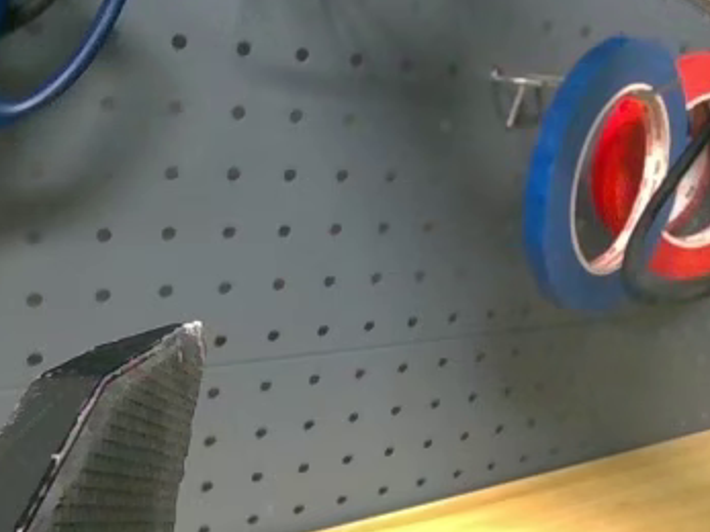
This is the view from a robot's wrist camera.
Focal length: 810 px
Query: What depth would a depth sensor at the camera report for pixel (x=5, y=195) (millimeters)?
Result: approx. 295 mm
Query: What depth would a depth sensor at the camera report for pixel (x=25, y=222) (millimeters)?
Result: approx. 302 mm
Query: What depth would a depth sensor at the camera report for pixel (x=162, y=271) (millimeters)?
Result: approx. 338 mm
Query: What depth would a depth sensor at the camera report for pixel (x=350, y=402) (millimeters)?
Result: approx. 419 mm
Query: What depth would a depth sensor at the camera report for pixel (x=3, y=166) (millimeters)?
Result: approx. 290 mm
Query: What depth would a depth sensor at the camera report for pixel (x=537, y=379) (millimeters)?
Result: approx. 482 mm
